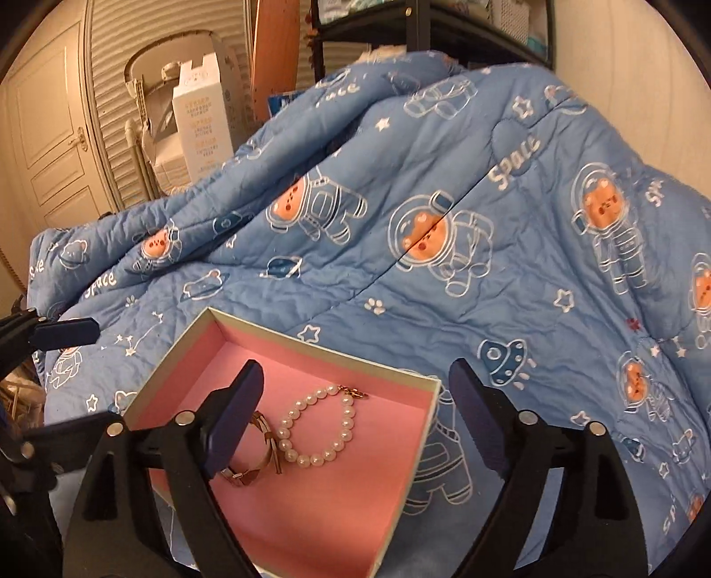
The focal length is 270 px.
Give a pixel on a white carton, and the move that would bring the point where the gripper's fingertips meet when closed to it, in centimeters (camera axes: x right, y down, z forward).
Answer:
(202,119), offset (-31.4, -38.0, 29.1)

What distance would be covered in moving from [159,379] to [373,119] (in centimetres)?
34.9

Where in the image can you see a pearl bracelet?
(320, 429)

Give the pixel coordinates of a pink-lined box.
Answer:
(355, 502)

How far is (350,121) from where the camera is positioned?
0.967 ft

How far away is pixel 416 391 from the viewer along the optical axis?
17.5cm

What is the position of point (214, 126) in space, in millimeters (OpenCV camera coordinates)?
(-290, -331, 438)

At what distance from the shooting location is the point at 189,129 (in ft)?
1.386

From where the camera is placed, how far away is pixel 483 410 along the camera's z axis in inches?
2.99

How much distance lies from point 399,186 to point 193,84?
499mm

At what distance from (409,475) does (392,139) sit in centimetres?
25.5

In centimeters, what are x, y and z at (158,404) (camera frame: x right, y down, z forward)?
(-16.1, 9.7, 16.6)

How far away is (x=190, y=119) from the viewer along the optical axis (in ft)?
1.344

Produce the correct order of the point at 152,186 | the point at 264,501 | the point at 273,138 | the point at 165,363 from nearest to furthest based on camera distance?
the point at 264,501 → the point at 165,363 → the point at 273,138 → the point at 152,186

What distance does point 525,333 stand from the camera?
0.223 m

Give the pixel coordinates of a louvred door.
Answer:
(169, 33)

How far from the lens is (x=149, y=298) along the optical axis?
0.910 ft

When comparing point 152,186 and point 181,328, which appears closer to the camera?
point 181,328

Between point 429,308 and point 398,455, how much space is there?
0.462 ft

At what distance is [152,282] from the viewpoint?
30.1 centimetres

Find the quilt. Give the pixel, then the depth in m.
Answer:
(444, 222), 0.240 m

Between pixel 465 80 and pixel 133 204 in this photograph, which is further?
pixel 133 204

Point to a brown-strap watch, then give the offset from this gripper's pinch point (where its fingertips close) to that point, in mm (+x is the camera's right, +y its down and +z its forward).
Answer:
[253, 463], offset (-76, 94, 32)
